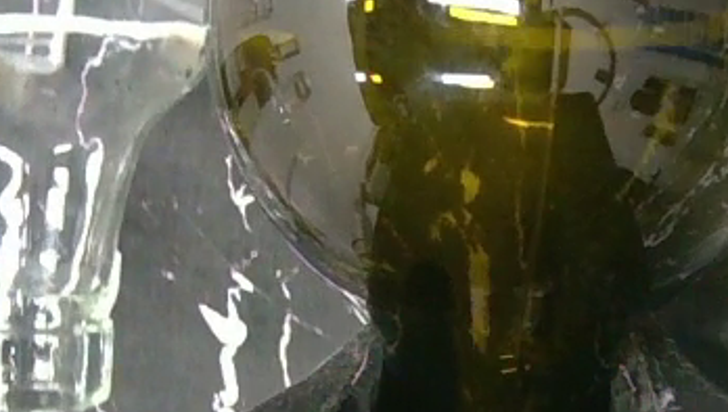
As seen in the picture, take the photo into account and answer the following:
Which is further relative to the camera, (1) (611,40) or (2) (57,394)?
(2) (57,394)

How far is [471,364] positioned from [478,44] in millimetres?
38

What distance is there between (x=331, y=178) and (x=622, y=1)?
0.122ft

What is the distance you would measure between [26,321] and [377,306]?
0.085 m

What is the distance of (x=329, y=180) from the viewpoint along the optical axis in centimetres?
10.4

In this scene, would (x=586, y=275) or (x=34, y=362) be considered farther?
(x=34, y=362)

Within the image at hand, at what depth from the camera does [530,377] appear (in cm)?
10.4

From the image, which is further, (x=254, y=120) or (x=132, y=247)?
(x=132, y=247)

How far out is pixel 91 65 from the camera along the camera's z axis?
0.178m

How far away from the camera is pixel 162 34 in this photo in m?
0.186

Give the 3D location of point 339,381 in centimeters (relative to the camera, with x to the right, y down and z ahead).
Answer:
(-0.2, 2.1, 11.0)

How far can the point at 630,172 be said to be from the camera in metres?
0.093

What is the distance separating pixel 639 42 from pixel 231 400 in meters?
0.143

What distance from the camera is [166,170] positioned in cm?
21.8

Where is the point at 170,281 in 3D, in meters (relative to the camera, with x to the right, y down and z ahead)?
(-0.042, 0.017, 0.216)

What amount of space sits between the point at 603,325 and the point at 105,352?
111 millimetres

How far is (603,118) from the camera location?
90 mm

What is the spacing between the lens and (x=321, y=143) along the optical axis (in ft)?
0.335

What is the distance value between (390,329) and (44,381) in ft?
0.279

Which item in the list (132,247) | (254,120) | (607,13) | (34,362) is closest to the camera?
(607,13)

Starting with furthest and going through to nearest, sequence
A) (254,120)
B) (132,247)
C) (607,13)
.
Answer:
(132,247) → (254,120) → (607,13)

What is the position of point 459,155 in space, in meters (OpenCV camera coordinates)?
(0.010, -0.005, 0.094)

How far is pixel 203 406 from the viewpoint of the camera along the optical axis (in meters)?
0.210
